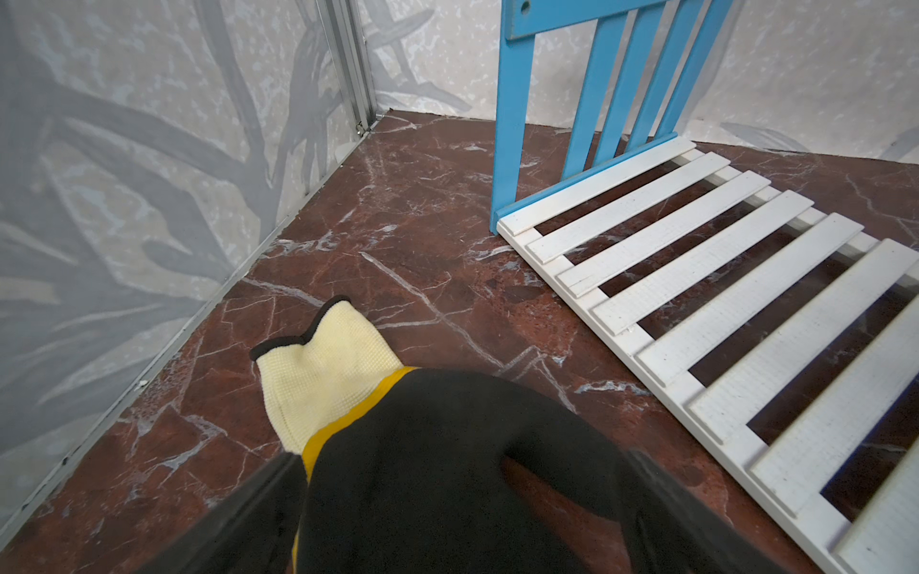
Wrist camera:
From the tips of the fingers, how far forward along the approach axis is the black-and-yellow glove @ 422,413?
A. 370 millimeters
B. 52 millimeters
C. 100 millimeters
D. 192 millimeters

B. 52 millimeters

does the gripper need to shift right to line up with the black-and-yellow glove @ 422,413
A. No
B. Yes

A. No

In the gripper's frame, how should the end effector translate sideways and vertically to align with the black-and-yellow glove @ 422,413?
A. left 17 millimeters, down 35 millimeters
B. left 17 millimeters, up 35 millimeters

A. left 17 millimeters, down 35 millimeters

